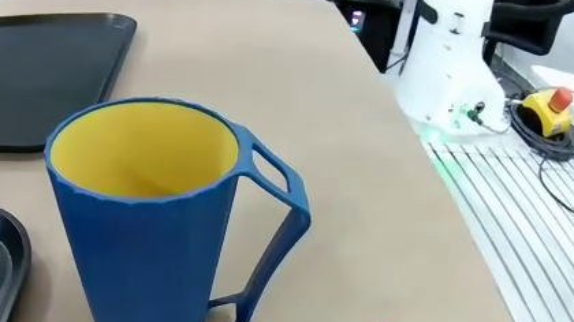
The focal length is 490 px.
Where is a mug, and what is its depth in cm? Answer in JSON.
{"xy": [145, 171], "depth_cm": 23.9}
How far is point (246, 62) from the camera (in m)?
0.557
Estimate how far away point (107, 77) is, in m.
0.490
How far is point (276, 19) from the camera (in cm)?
69.3
